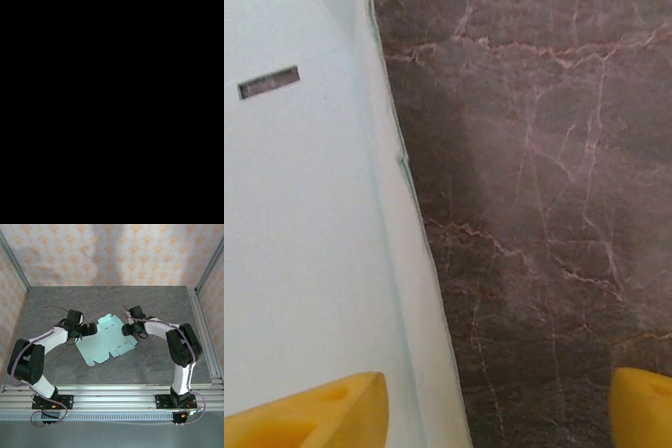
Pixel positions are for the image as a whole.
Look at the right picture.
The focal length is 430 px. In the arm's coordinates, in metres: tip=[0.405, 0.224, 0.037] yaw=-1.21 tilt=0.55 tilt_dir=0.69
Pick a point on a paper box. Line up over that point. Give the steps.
Paper box: pixel (263, 254)
Where the gripper would land: (509, 370)
Offset right in the image ≈ -0.072 m
Offset up in the image ≈ 0.029 m
Image right, in the arm's axes = (cos(yaw), sin(yaw)) = (cos(-1.21), sin(-1.21)) = (0.353, -0.936)
Image up, in the arm's axes = (-sin(yaw), cos(yaw)) = (0.936, 0.353)
Move = offset right × image right + offset up × image up = -0.072 × (0.353, -0.936) + 0.029 × (0.936, 0.353) = (0.002, 0.078) m
New position = tip + move = (0.405, 0.224) + (0.002, 0.078) = (0.407, 0.302) m
Length of the move = √(0.002² + 0.078²) = 0.078 m
Lined up before the move (within 0.02 m)? 0.078 ≥ 0.02, so no
